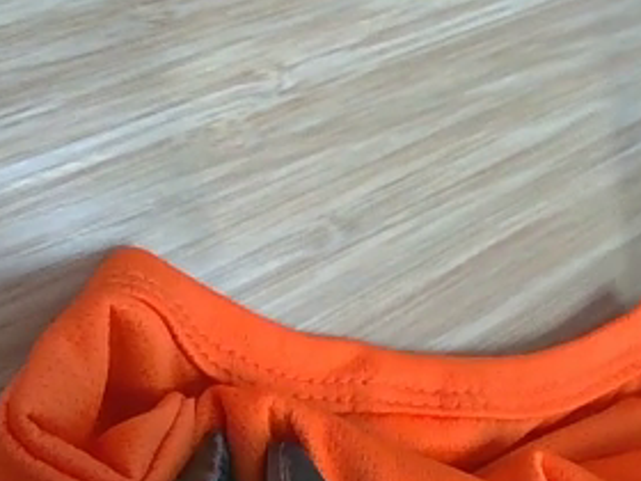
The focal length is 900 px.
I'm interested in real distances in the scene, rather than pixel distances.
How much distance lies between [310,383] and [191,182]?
4.0 cm

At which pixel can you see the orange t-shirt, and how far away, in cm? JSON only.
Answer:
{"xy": [497, 470], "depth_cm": 17.4}

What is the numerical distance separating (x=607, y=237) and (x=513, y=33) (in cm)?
5.7

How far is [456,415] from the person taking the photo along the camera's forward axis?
0.573 ft

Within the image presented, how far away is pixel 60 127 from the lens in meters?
0.13

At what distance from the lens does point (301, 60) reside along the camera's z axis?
159 millimetres

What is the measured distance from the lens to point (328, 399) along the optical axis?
0.513 ft

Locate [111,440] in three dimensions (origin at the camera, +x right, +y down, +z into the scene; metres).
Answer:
(-0.030, 0.029, 0.125)

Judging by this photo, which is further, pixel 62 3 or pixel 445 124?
pixel 445 124

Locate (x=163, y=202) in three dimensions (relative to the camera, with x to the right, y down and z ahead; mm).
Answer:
(-25, -6, 143)

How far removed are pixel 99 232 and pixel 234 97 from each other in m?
0.03

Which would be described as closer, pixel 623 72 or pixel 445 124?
pixel 445 124

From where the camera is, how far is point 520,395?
0.19 meters

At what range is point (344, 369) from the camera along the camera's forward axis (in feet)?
0.52

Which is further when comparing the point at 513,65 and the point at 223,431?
the point at 513,65

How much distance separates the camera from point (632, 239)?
8.97 inches

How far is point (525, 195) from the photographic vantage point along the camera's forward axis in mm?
200

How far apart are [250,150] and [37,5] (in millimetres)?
41
